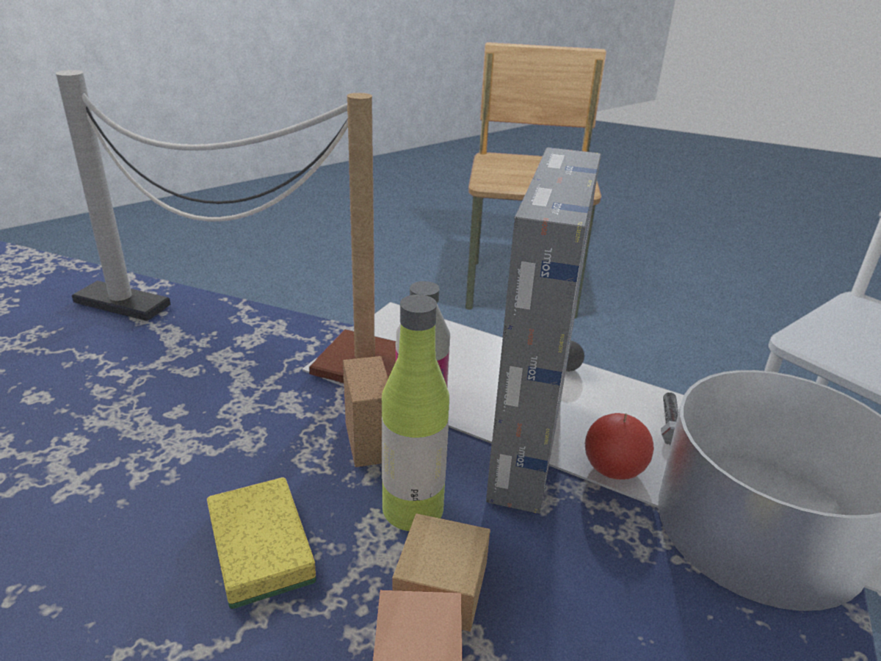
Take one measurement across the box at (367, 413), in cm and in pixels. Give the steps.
True size ≈ 11.2 cm
Edges: (365, 357), (369, 464)
Size in the image = √((369 - 365)² + (464 - 357)²) = 107 px
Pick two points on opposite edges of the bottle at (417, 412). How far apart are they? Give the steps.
True size ≈ 5.8 cm
Edges: (382, 412), (448, 412)
Size in the image = 448 - 382 = 66 px
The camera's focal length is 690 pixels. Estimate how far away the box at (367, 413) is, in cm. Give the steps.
Depth = focal length × true size / size in the image = 690 × 11.2 / 107 = 72.2 cm
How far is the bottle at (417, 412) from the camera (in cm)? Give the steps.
Depth = focal length × true size / size in the image = 690 × 5.8 / 66 = 60.6 cm
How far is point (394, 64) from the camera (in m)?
3.862
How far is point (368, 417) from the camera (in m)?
0.699
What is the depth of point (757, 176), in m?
3.986
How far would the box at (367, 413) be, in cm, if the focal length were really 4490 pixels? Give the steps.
Depth = focal length × true size / size in the image = 4490 × 11.2 / 107 = 470.0 cm
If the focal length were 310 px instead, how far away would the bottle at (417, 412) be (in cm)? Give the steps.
Depth = focal length × true size / size in the image = 310 × 5.8 / 66 = 27.2 cm
